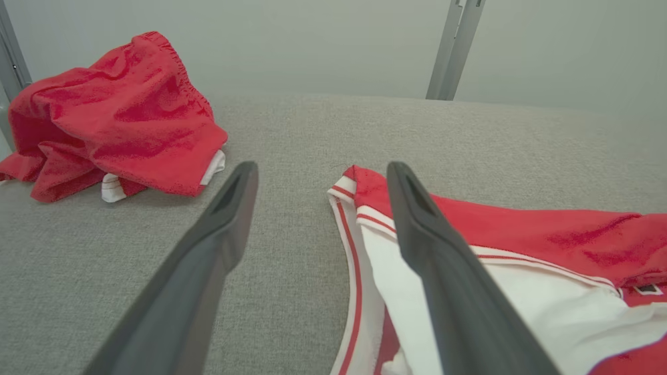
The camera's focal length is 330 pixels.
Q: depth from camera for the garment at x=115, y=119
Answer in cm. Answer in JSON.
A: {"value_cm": 23.9}
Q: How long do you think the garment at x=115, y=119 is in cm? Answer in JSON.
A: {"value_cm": 18.1}
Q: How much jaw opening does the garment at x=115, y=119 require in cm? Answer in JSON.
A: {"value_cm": 11.4}
